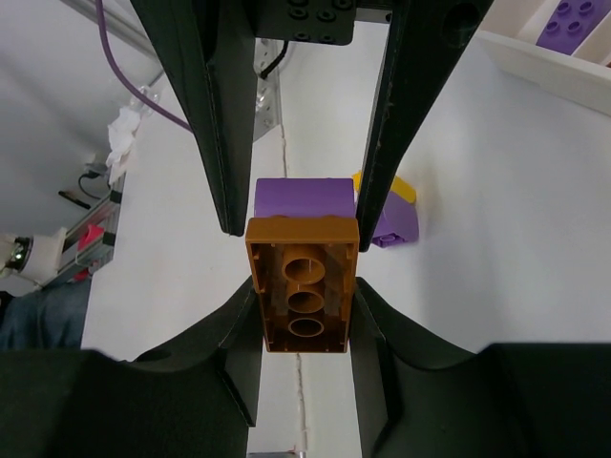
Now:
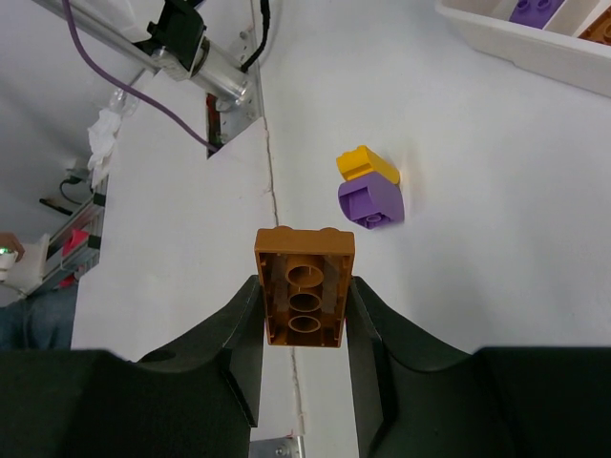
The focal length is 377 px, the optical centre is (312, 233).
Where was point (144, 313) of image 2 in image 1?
[154, 314]
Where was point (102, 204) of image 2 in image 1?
[118, 202]
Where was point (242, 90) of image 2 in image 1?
[261, 96]
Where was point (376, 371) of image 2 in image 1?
on the gripper
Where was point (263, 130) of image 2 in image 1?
[279, 138]
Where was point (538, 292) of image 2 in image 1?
[554, 325]
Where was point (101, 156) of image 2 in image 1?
[119, 154]
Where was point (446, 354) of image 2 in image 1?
on the gripper
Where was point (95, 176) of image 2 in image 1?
[113, 173]
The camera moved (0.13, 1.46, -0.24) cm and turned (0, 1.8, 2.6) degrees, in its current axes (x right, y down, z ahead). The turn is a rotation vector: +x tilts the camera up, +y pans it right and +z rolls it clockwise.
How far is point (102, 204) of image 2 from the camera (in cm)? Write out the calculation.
Same point in image 1: (118, 202)
Lens distortion: small
Corrected for the turn = (118, 202) rotated by (0, -1.8, -2.6) degrees = (102, 211)
Shift in y = 211 - 204 = 7 px, too small to triangulate
Depth ≈ 84.6 cm
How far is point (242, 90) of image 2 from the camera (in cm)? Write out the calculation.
Same point in image 1: (261, 96)
Lens distortion: small
Corrected for the turn = (261, 96) rotated by (0, -1.8, -2.6) degrees = (243, 98)
Shift in y = 98 - 90 = 8 px, too small to triangulate
Depth ≈ 57.4 cm
